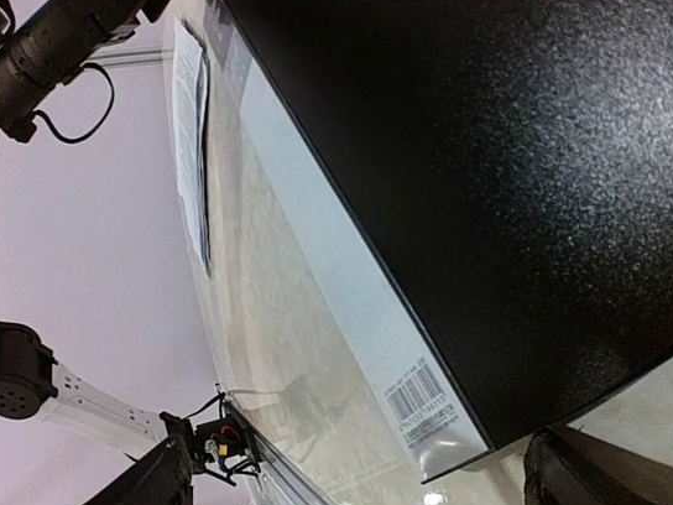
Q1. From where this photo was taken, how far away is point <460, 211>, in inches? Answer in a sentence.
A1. Along the camera's viewing axis, point <460, 211> is 4.0 inches out.

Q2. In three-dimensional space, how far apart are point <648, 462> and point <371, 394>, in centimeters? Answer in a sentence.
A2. The real-world distance between point <648, 462> and point <371, 394> is approximately 12.6 centimeters.

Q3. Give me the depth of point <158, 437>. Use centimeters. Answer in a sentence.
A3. The z-distance from the camera to point <158, 437> is 50.1 centimeters.

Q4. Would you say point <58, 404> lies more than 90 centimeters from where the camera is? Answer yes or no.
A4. no

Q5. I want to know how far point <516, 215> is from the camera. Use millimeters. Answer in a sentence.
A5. The estimated depth of point <516, 215> from the camera is 87 millimeters.

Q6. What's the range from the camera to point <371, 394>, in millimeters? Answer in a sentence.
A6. In this image, the depth of point <371, 394> is roughly 180 millimeters.

